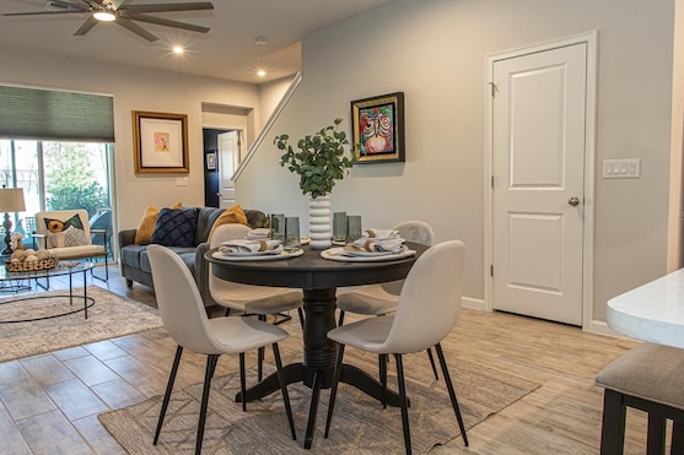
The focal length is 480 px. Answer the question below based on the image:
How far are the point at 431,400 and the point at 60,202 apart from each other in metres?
5.67

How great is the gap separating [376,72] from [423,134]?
823 millimetres

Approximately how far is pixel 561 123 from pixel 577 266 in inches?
39.7

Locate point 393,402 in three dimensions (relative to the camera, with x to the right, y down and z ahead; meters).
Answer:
(0.24, 0.82, 2.28)

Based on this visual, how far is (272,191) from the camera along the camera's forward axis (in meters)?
5.90

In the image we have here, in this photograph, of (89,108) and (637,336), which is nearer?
(637,336)

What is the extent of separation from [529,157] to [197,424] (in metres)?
2.85

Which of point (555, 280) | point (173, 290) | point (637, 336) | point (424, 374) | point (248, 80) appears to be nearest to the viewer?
point (637, 336)

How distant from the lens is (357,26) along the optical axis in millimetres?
4688

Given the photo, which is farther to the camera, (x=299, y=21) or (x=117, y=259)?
(x=117, y=259)

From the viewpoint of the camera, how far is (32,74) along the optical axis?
565cm

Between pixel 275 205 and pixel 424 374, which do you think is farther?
pixel 275 205

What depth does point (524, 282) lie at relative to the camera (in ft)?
12.1

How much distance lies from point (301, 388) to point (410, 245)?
0.93 metres

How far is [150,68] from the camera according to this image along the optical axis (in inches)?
259

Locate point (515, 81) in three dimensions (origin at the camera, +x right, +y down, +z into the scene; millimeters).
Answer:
(1293, -1093, 3601)

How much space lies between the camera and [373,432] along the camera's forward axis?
208 centimetres

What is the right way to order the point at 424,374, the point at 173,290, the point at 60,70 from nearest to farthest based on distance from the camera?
the point at 173,290 → the point at 424,374 → the point at 60,70

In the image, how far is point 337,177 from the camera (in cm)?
228

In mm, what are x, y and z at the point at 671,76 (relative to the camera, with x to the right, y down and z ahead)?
(1972, -907, 2909)

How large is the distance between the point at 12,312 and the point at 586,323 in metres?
4.59

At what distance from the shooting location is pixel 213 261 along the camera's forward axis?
2100 millimetres

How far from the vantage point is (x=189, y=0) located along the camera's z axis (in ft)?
13.9
